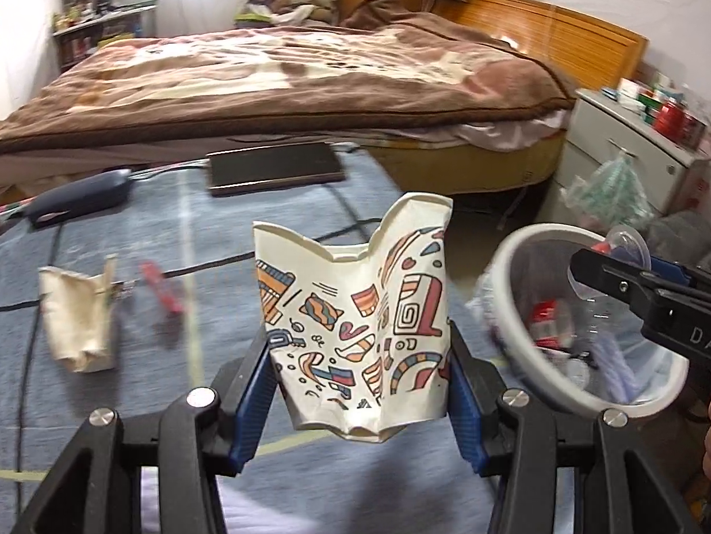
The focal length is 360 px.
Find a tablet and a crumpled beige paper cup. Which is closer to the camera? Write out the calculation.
Tablet: at (275, 175), depth ≈ 37.7 cm
Crumpled beige paper cup: at (76, 319), depth ≈ 18.2 cm
Compare the depths: 18.2 < 37.7
Closer to the camera: crumpled beige paper cup
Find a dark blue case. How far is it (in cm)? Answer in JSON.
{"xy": [79, 194], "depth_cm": 29.8}
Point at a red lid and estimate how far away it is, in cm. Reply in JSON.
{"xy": [163, 294], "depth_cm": 22.9}
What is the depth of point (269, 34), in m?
1.567
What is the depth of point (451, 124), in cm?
81.3
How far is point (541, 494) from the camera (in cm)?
4.5
